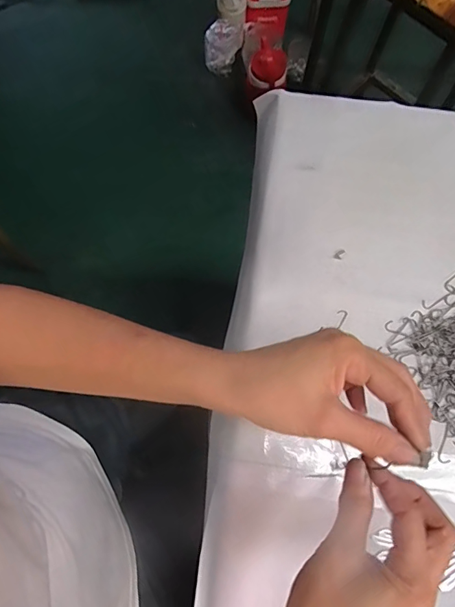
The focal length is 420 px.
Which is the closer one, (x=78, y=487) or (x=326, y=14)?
(x=78, y=487)

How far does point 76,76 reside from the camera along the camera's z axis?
163.0cm

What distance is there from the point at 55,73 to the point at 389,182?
1.61 meters

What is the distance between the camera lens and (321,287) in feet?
1.49

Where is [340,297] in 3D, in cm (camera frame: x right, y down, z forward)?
(12.3, -0.6, 45.5)

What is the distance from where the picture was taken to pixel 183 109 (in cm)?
141.4

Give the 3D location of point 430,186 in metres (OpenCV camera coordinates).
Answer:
(0.232, -0.134, 0.479)

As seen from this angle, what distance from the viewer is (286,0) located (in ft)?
4.34

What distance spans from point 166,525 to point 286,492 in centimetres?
25.6

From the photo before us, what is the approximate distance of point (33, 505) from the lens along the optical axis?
0.36 meters

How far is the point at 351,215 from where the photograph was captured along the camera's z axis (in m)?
0.47

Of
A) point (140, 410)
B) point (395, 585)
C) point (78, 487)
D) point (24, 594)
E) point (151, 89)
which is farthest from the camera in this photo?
point (151, 89)

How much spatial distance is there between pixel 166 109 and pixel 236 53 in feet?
0.97

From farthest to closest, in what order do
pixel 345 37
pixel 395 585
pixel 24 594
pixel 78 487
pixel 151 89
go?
pixel 151 89, pixel 345 37, pixel 78 487, pixel 24 594, pixel 395 585

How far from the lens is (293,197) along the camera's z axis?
0.47 m

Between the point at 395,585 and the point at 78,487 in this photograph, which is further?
the point at 78,487

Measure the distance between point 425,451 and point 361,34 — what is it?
1135 millimetres

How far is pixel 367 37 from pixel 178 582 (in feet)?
4.19

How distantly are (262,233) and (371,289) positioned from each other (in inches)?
5.31

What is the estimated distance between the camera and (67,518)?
37.6 cm

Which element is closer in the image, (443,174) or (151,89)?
(443,174)

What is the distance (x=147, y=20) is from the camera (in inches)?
64.22

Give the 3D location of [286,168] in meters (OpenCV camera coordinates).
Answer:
(0.069, -0.156, 0.486)
